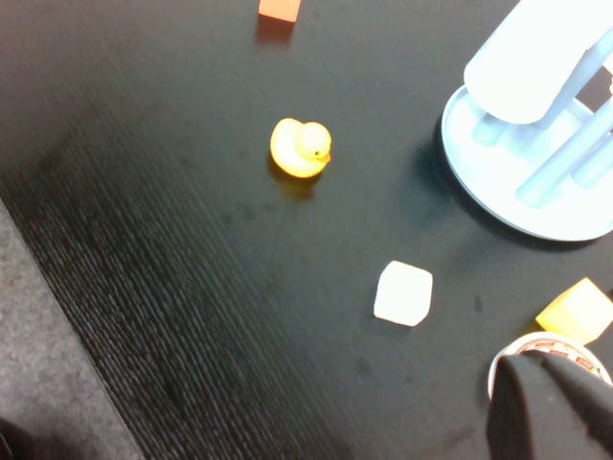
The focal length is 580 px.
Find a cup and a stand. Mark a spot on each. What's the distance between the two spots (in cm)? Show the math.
Cup: pixel (532, 67), depth ≈ 42.8 cm
Stand: pixel (498, 192), depth ≈ 50.9 cm
Gap across the image ≈ 8.5 cm
Depth gap = 50.9 - 42.8 = 8.1 cm
Distance = √(gap across the image² + depth gap²) = √(8.5² + 8.1²) = 11.7 cm
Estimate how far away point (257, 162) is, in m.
0.469
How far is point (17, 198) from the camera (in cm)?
40.7
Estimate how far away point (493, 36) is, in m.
0.447
